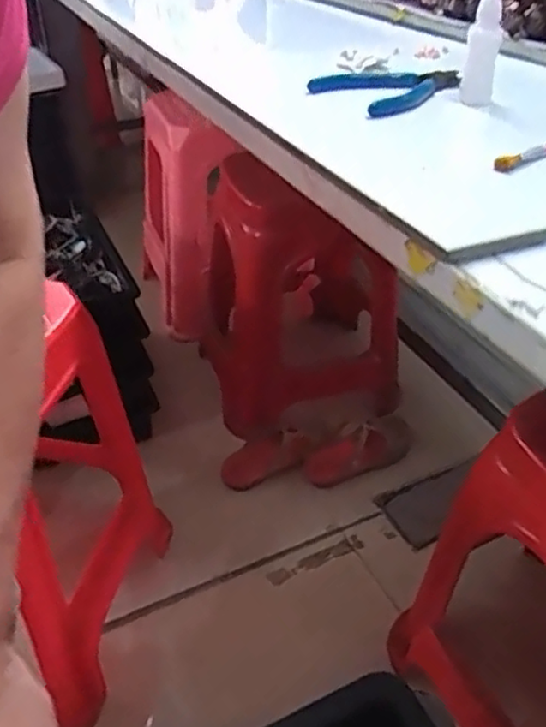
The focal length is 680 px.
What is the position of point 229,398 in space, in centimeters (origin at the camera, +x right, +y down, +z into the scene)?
(-8.5, 6.8, 132.0)

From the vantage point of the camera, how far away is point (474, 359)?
1.312 meters

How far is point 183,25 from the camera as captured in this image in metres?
1.225

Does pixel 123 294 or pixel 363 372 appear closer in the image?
pixel 123 294

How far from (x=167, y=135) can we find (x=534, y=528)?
1.103 m

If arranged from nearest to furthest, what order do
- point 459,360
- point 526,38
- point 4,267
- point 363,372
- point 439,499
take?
point 4,267 < point 526,38 < point 439,499 < point 459,360 < point 363,372

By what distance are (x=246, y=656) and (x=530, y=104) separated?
87.6cm

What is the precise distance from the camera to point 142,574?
1143 millimetres

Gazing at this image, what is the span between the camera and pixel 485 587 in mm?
1020

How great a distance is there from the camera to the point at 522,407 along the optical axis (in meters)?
0.662

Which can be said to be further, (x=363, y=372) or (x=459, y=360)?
(x=363, y=372)

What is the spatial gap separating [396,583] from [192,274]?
775 millimetres

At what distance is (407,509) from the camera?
1.165m

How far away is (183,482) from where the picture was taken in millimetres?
1244

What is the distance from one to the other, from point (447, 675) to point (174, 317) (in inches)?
40.12

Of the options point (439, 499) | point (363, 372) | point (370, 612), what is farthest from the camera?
point (363, 372)

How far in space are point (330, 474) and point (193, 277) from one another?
1.785 feet

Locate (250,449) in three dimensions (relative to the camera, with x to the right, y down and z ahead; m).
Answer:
(-0.042, 0.163, 1.275)

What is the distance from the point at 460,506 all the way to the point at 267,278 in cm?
64.1

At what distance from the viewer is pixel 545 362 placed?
0.827 ft

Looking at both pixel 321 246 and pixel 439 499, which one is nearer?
pixel 439 499

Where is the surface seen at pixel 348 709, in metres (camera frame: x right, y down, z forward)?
(0.062, 0.282, 0.551)

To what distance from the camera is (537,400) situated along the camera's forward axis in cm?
63.4
